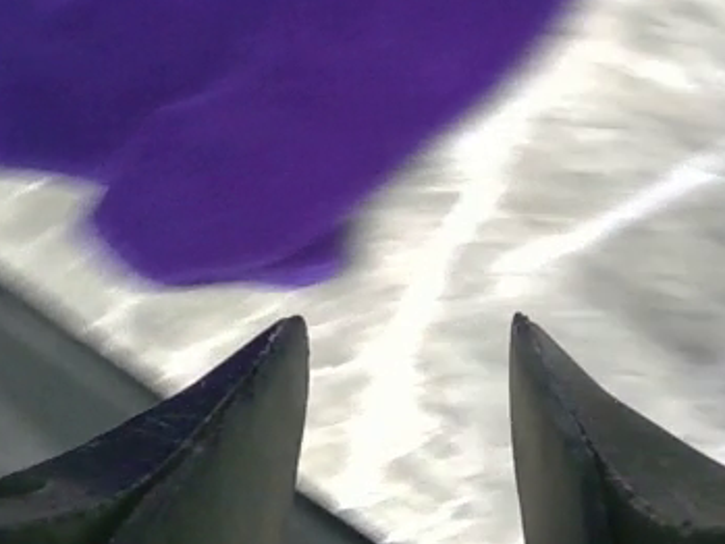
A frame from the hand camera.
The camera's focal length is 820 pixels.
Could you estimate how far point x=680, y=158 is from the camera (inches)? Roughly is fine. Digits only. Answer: 8
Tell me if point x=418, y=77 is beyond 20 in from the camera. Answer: No
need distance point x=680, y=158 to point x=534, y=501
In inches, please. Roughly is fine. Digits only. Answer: 5
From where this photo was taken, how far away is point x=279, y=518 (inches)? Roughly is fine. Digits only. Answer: 5
